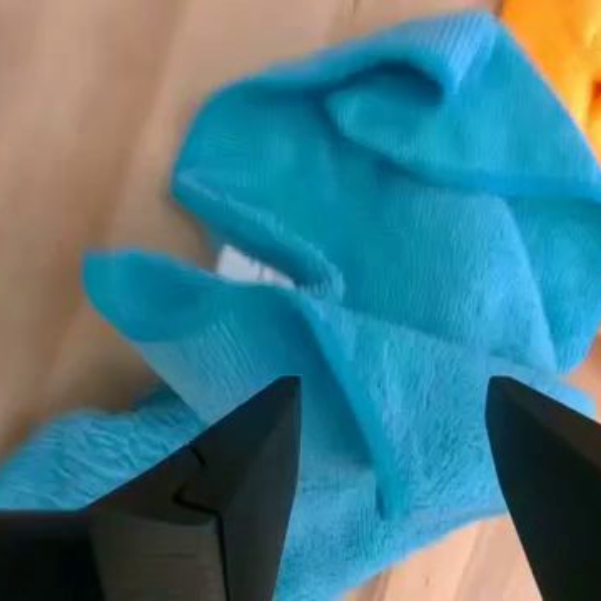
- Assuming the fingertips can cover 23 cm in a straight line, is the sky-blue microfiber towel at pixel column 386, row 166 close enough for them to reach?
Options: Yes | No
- Yes
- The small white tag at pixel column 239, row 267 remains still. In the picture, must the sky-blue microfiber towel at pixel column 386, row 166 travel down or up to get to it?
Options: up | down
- down
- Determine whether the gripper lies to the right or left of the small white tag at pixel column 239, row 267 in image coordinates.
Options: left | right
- right
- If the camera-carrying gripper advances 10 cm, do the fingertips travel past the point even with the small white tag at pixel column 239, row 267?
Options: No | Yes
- Yes
